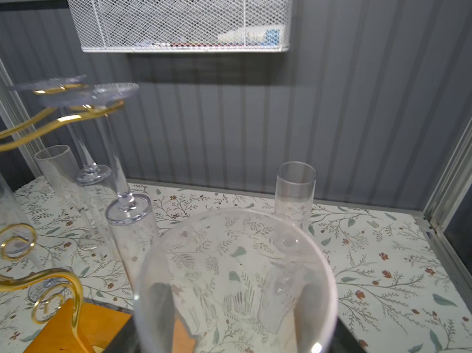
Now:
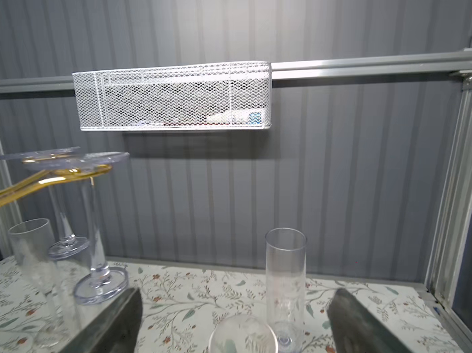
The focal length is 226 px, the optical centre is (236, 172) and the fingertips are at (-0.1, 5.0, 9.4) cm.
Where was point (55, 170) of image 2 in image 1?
[68, 105]
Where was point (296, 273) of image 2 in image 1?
[303, 200]
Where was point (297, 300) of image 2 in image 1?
[302, 221]
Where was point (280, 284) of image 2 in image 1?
[287, 208]
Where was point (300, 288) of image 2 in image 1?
[305, 212]
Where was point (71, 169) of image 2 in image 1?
[85, 105]
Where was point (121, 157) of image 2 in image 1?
[131, 90]
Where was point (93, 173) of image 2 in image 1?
[107, 110]
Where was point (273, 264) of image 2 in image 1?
[282, 191]
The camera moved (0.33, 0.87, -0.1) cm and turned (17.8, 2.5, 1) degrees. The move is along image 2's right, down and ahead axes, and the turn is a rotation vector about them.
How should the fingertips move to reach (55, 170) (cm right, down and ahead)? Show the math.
Match in image 1: (68, 105)
Lens distortion: small, but non-square pixels can throw off triangulation
Depth by eye: about 15.2 cm
Right of the camera = (x - centre x) * depth / focal length = (55 - 236) * 15.2 / 226 = -12.2 cm
Down from the camera = (y - centre y) * depth / focal length = (170 - 172) * 15.2 / 226 = -0.1 cm
From the fingertips = (right, down, depth) - fingertips = (-12.2, -0.1, 15.2) - (-0.1, 5.0, 9.4) = (-12.1, -5.1, 5.8) cm
Between the fingers? no
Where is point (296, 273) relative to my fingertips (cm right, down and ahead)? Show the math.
Match in image 1: (303, 200)
Lens distortion: small
With the camera's turn undone = (303, 200) rotated by (-17.8, -2.5, -1) degrees = (299, 275)
Parallax in x = 299 - 296 = 3 px, too small to triangulate
Depth by eye: about 24.4 cm
Right of the camera: about 6.6 cm
Down from the camera: about 10.4 cm
From the fingertips = (right, down, depth) - fingertips = (6.6, 10.4, 24.4) - (-0.1, 5.0, 9.4) = (6.7, 5.4, 15.0) cm
Between the fingers? no
